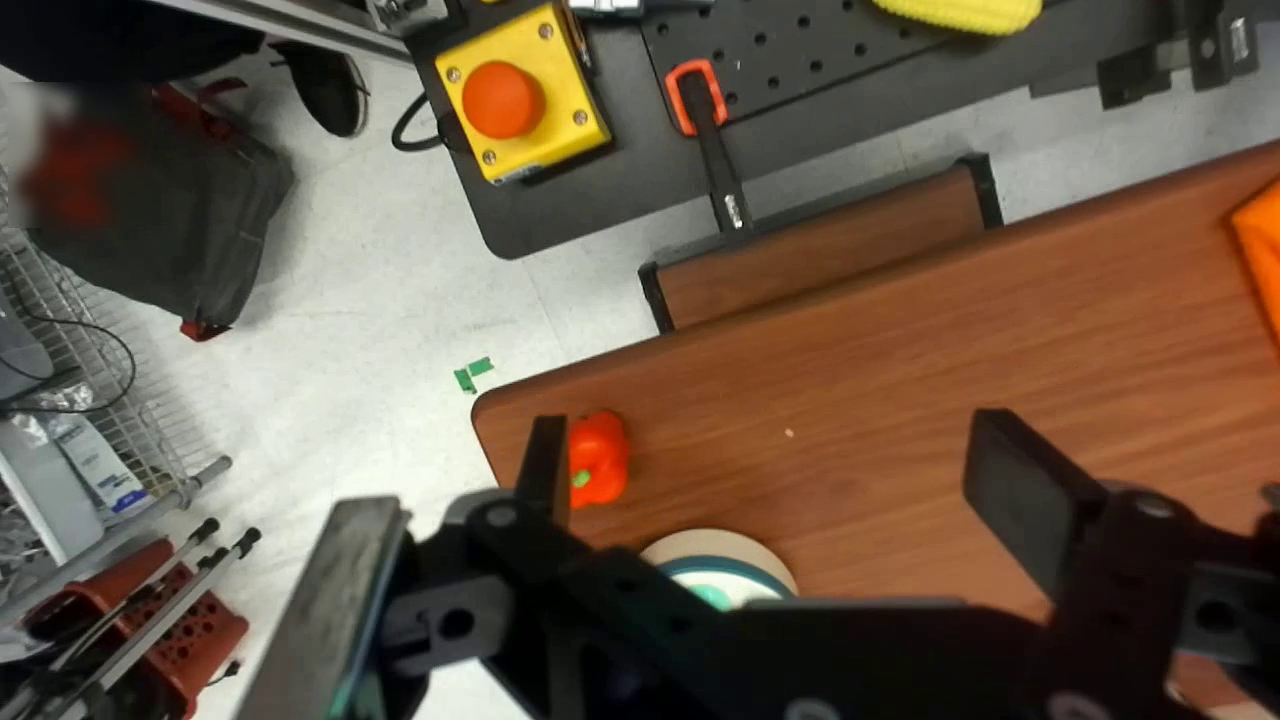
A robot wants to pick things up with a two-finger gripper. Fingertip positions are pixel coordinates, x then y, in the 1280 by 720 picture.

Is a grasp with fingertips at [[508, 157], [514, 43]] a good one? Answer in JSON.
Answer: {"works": true}

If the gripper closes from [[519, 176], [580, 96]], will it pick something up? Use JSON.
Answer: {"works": false, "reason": "slips"}

